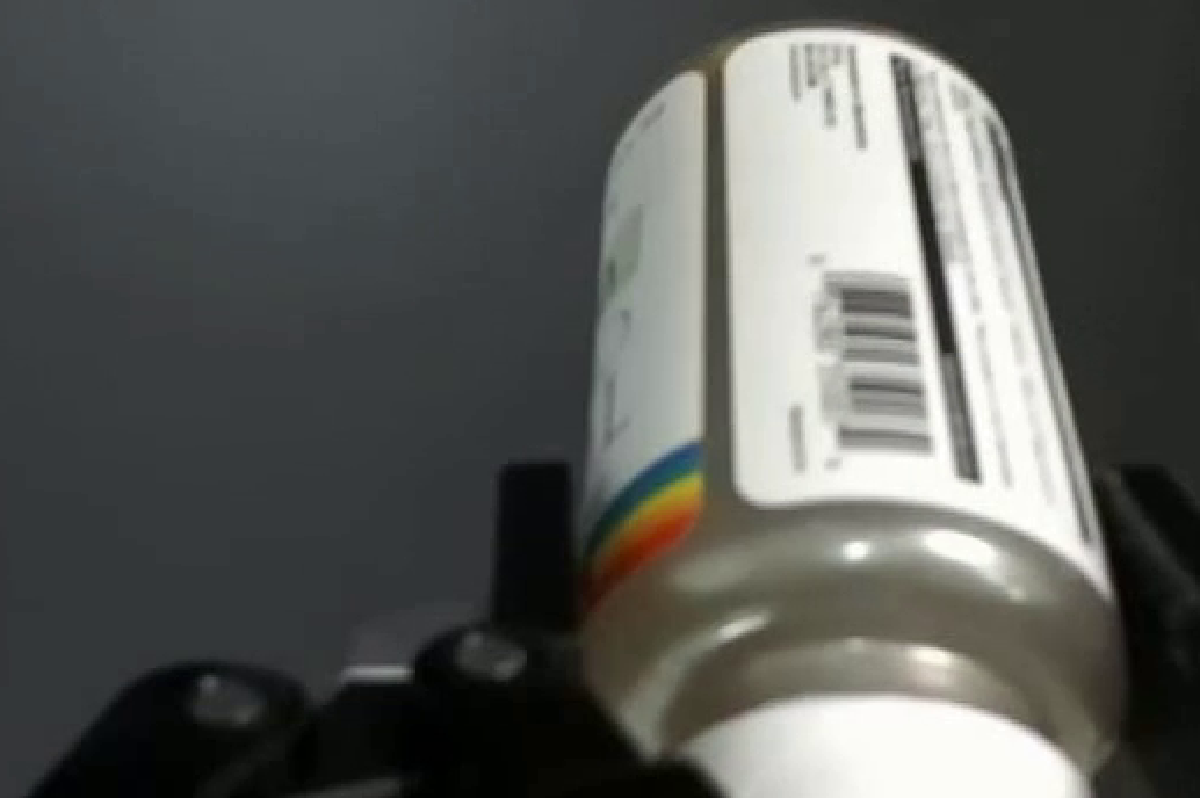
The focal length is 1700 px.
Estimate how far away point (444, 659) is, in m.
0.124
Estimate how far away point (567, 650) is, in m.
0.126
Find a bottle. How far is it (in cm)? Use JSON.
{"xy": [852, 641], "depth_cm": 13.1}
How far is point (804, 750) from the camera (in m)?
0.124
